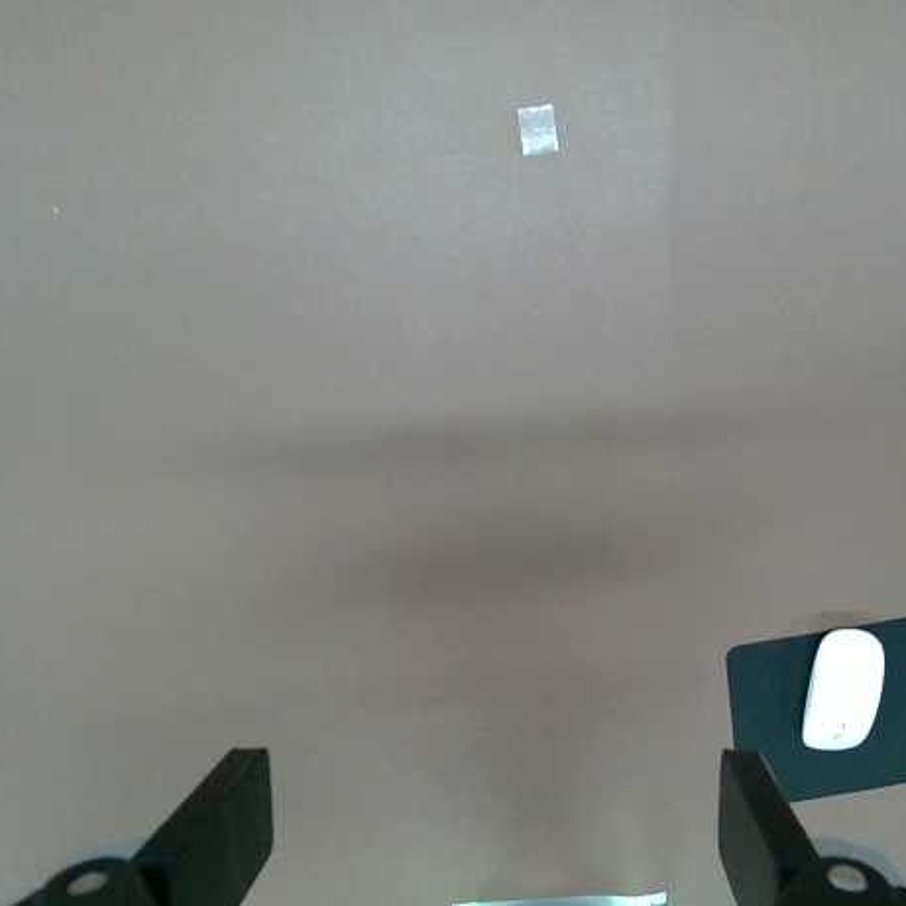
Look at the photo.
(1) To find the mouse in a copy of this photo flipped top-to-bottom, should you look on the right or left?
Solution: right
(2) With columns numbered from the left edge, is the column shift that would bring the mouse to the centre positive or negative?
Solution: negative
